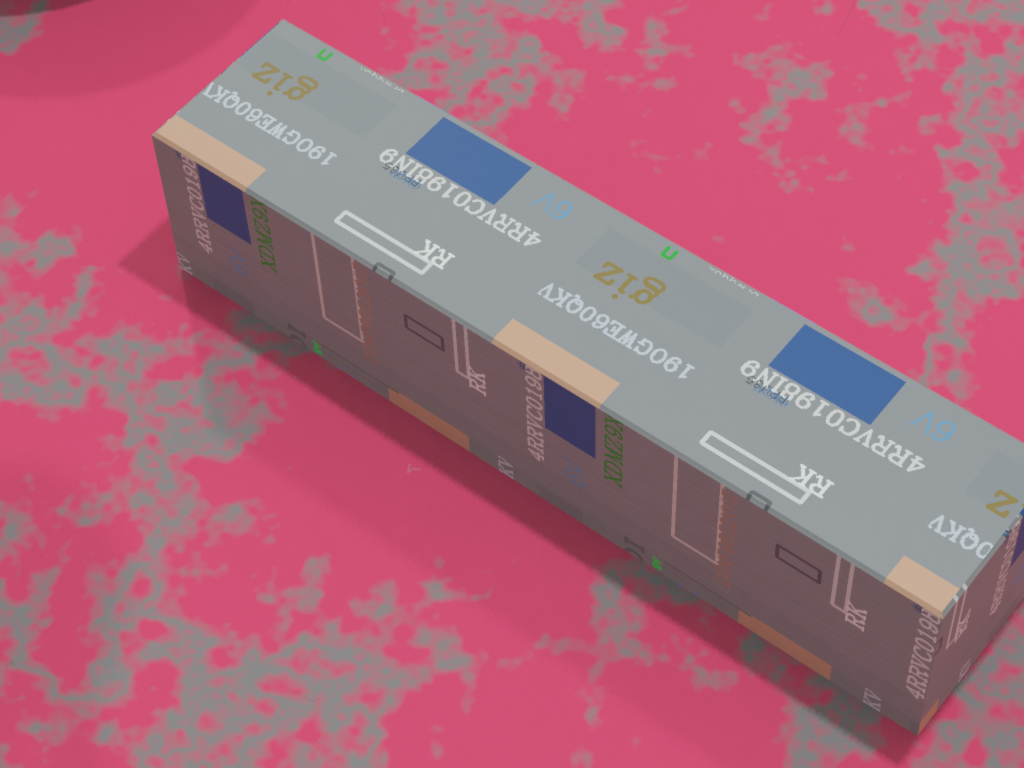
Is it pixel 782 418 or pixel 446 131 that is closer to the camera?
pixel 782 418

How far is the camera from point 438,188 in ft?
1.723

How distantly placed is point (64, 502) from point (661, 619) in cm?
13.1

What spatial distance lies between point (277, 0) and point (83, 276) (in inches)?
3.76

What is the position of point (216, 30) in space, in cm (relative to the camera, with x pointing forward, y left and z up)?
(61.9, 7.3, 8.7)

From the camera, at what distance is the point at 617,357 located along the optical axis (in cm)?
49.8

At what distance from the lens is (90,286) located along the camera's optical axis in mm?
572

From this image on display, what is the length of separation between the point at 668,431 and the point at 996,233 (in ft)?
0.415

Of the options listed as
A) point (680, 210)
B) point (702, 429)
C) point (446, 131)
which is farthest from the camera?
point (680, 210)

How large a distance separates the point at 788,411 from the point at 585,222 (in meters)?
0.062

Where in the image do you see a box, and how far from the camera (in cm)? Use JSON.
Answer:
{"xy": [605, 369], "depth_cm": 49.6}

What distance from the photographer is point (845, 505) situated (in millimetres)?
476

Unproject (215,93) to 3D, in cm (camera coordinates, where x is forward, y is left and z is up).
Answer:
(54.3, 6.4, 6.3)

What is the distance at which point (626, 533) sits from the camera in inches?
20.48

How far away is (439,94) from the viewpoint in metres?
0.604

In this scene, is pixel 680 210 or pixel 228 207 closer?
pixel 228 207

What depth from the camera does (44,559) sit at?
52.9cm

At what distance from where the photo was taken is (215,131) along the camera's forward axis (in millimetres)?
536
